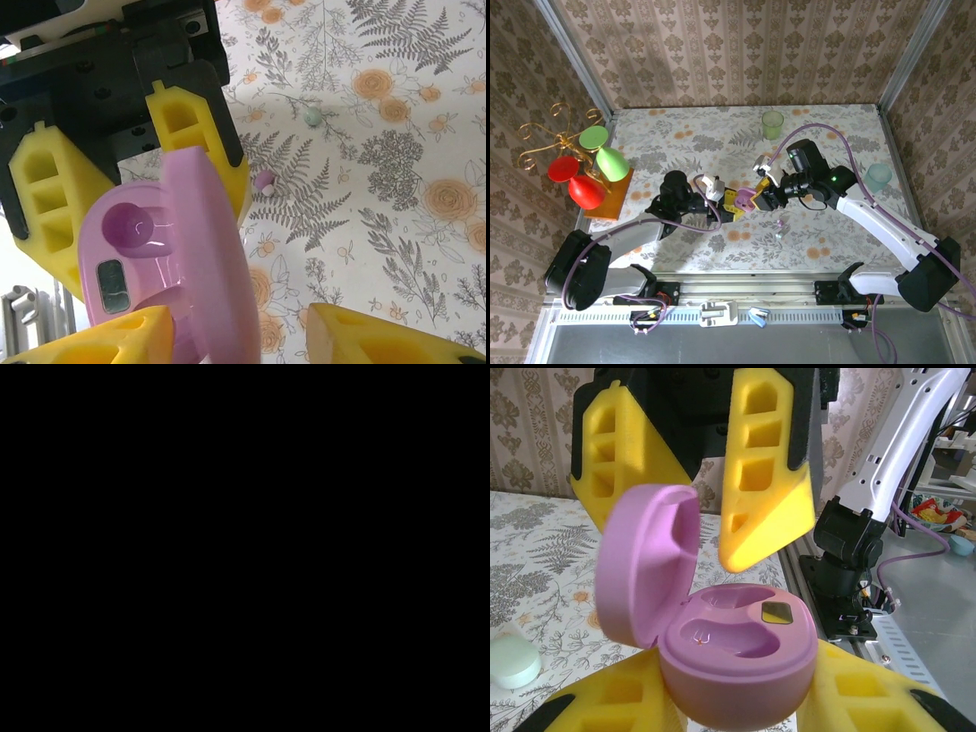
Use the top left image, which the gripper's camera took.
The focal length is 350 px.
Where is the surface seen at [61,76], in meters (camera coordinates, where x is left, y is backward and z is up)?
(0.065, -0.124, 0.038)

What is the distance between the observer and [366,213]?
12.74 inches

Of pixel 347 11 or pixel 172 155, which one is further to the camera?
pixel 347 11

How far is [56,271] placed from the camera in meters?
0.111

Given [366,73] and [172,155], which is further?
[366,73]

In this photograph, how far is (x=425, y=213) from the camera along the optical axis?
0.310 meters

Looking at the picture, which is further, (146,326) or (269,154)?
(269,154)

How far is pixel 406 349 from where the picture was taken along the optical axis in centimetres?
7.0

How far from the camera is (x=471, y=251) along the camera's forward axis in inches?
11.32

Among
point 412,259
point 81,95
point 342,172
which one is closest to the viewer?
point 81,95

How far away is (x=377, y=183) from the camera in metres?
0.333

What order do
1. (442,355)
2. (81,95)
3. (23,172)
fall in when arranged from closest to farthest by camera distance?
(442,355) → (23,172) → (81,95)

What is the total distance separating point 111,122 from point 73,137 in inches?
1.11

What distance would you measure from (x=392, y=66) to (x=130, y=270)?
1.239ft

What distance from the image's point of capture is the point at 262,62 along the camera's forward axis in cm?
43.7

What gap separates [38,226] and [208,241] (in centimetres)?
7.1

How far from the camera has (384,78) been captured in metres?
0.382

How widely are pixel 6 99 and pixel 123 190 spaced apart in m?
0.063

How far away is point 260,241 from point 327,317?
259mm

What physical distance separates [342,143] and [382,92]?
0.074 metres

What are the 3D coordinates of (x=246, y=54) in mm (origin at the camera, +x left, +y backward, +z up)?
(-4, -451, 164)

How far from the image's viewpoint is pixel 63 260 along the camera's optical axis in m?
0.111

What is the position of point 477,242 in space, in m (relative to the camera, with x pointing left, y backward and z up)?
(-0.194, -0.290, -0.050)
